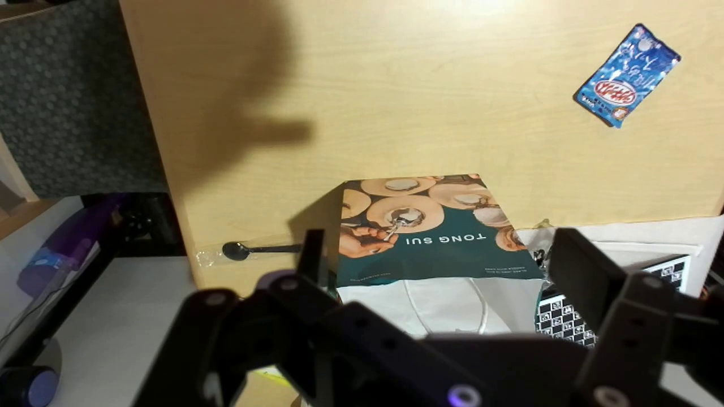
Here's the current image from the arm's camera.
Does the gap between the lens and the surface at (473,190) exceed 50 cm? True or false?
true
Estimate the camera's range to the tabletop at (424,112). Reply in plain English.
Roughly 60.0 cm from the viewpoint.
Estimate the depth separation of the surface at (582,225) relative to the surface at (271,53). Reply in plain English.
About 13.7 cm.
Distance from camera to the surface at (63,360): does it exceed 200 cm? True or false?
false
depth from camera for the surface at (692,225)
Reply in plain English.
Roughly 70.6 cm.
